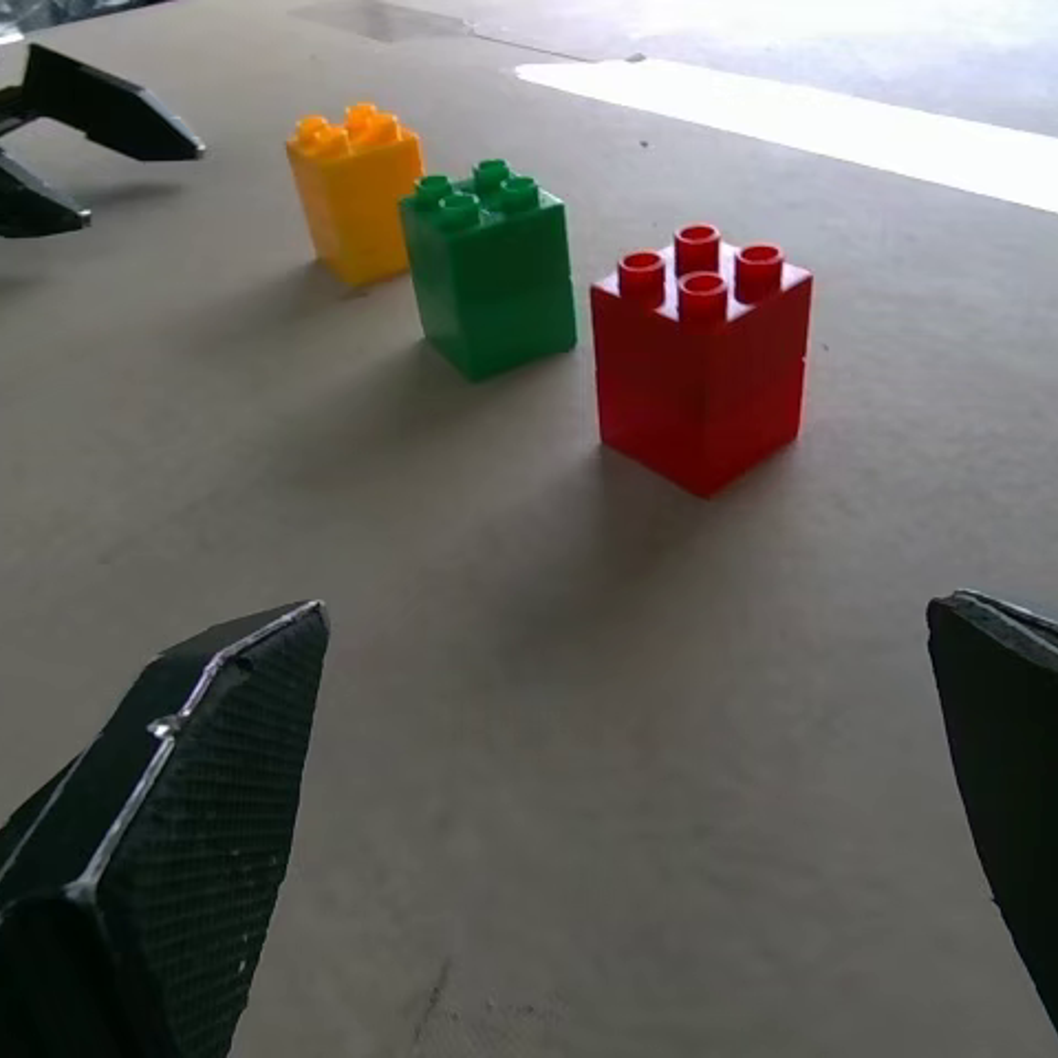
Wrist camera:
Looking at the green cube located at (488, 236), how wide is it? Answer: roughly 4.0cm
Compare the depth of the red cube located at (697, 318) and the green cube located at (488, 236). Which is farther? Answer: the green cube
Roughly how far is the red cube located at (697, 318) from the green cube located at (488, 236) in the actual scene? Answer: roughly 6.7cm
